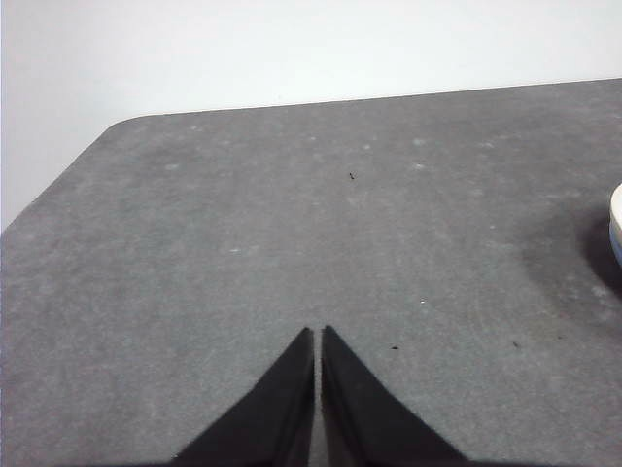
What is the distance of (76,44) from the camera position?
634 millimetres

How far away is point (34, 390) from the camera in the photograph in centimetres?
26.1

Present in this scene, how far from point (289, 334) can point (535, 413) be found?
145mm

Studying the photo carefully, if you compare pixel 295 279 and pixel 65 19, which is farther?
pixel 65 19

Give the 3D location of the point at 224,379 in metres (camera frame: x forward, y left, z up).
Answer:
(0.259, 0.055, -0.085)

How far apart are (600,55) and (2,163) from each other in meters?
0.959

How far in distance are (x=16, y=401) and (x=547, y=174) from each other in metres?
0.481

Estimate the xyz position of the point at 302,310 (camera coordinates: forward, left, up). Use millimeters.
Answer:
(304, 11, -53)

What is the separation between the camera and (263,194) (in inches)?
17.98

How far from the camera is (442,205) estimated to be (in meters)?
0.413

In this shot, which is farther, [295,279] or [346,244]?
[346,244]

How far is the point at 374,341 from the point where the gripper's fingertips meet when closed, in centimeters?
16.1

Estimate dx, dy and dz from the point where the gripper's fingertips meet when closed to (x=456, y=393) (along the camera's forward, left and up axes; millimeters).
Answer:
(118, -74, -57)

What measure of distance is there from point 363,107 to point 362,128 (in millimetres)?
93

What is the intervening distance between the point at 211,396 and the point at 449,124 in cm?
47.8

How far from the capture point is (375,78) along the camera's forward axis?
688mm

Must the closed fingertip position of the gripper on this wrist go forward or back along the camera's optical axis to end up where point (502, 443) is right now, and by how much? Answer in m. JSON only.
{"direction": "forward", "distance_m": 0.093}

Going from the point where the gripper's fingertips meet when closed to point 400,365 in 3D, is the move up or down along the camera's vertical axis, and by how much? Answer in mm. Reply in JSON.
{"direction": "down", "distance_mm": 48}

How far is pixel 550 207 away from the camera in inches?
15.69

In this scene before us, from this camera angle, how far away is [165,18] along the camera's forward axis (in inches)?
24.68

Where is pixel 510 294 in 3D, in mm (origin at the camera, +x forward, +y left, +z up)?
(305, -132, -41)

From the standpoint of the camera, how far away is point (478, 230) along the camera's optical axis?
0.375 meters

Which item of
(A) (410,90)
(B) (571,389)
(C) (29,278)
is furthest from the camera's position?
(A) (410,90)

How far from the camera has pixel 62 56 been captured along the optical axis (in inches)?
25.20

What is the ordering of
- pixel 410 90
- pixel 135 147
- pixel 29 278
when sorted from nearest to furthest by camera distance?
pixel 29 278
pixel 135 147
pixel 410 90

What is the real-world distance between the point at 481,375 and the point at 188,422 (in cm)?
16.4

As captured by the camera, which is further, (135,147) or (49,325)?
(135,147)
